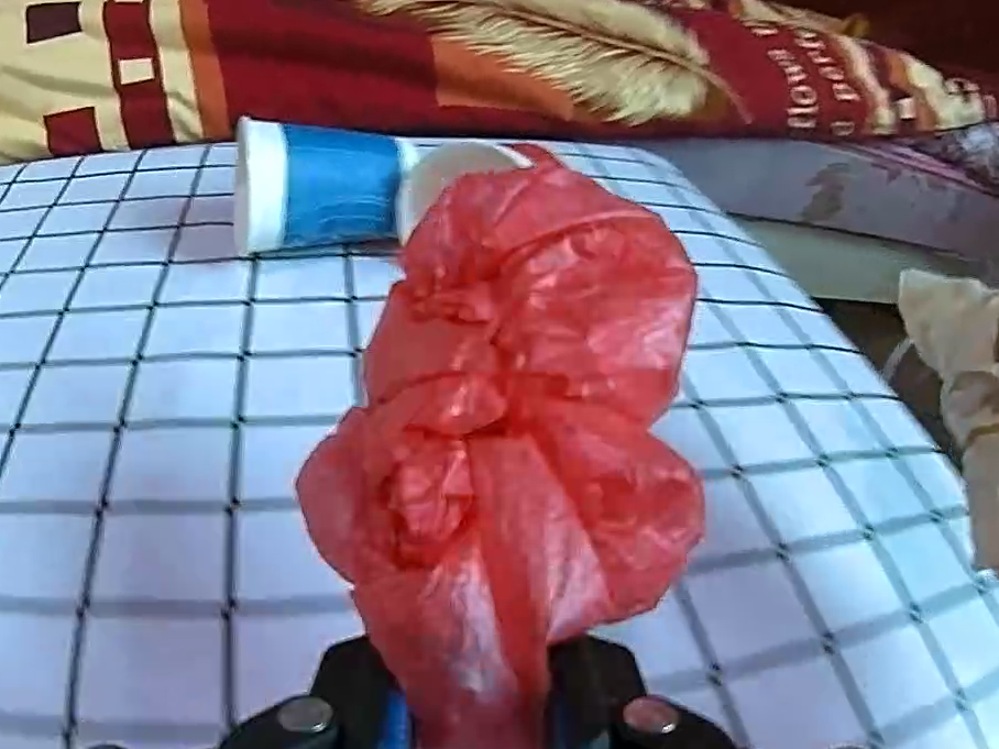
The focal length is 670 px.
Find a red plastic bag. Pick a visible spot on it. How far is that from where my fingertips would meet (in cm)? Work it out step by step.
Where the fingertips would meet: at (472, 593), depth ≈ 13.1 cm
Red plastic bag: at (496, 503), depth ≈ 9.2 cm
Forward = object depth - fingertip depth = 9.2 - 13.1 = -3.9 cm
Right of the fingertips ≈ 0.3 cm
Down from the fingertips ≈ -2.3 cm
Total distance = sqrt(forward^2 + right^2 + down^2) = sqrt((-3.9)^2 + 0.3^2 + (-2.3)^2) = 4.5 cm
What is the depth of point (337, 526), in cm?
10.0
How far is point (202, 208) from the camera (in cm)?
35.0
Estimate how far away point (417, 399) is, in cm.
9.8
